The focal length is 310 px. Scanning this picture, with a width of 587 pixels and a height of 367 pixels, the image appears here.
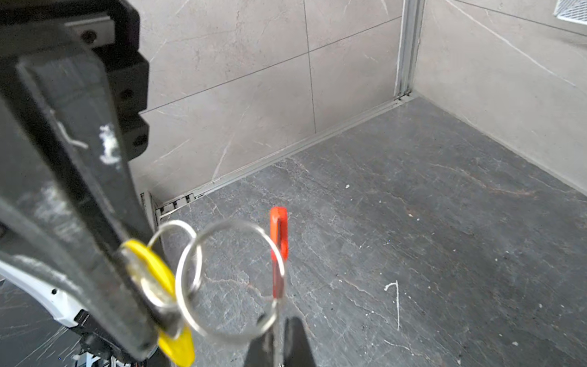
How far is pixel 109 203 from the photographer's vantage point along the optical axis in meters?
0.085

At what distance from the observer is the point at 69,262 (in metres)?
0.077

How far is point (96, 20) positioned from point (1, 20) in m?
0.027

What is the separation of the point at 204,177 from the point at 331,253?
37.4cm

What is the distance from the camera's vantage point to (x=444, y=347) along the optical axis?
442 mm

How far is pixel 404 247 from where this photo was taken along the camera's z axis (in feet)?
1.774

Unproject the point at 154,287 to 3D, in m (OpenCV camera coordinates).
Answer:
(-0.038, 0.026, 0.085)

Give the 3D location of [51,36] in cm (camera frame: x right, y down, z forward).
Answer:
(-7.3, -4.1, 8.7)

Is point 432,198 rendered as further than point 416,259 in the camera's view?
Yes

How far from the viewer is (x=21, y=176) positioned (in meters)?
0.074

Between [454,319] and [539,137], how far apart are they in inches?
15.50

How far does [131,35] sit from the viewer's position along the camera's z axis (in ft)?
0.387

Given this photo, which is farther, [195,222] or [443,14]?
[443,14]

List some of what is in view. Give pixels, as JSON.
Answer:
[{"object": "silver split ring", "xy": [180, 276]}]

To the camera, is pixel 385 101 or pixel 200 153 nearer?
pixel 200 153

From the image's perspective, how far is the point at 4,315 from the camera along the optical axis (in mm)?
544

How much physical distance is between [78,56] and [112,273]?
0.060 meters

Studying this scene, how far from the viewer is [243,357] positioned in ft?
1.527
